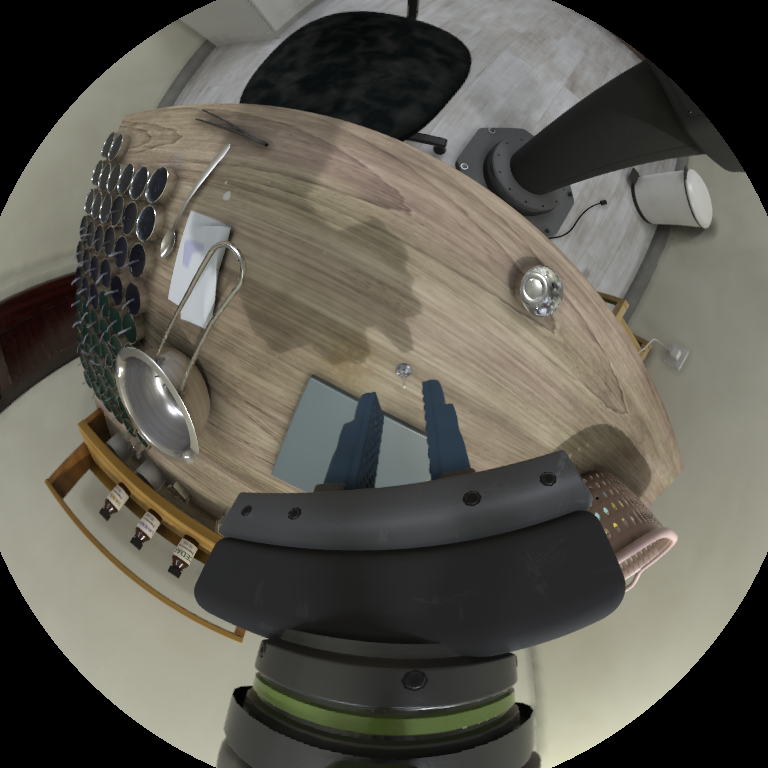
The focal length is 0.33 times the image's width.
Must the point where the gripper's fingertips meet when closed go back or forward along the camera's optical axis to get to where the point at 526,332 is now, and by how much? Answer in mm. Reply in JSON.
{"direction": "forward", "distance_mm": 22}

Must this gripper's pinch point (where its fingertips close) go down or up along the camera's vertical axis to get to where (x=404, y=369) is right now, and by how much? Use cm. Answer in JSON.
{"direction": "up", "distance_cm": 2.1}

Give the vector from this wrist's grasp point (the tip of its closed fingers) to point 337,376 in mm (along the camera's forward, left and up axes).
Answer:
(53, 50, 16)

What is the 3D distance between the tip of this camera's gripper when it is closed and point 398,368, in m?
0.049

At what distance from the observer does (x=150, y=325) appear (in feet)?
0.637

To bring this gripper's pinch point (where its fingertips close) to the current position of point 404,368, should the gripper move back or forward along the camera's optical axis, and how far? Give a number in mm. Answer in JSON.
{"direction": "forward", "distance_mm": 44}

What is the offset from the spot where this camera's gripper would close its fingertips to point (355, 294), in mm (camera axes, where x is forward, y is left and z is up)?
(21, 32, 75)

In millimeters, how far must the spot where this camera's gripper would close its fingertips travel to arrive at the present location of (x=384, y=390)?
57

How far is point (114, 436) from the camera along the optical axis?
0.936 feet

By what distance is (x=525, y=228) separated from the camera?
140 mm

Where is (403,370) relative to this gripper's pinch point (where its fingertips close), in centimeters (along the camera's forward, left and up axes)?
(4.2, -0.4, 2.0)

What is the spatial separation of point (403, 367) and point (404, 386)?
0.025 meters

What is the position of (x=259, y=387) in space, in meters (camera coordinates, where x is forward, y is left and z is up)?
(0.218, 0.117, -0.003)

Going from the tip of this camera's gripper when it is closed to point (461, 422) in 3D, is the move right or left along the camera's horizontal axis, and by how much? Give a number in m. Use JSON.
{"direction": "right", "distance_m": 0.059}

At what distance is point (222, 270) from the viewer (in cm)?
16.8

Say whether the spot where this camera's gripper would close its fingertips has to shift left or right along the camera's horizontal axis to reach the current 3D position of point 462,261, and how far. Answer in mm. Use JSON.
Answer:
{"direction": "right", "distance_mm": 44}

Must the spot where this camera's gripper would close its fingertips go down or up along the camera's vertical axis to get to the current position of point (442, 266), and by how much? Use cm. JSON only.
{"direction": "up", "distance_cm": 9.2}

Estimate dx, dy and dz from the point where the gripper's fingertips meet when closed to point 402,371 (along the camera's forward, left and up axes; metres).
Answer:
(0.042, -0.003, 0.020)
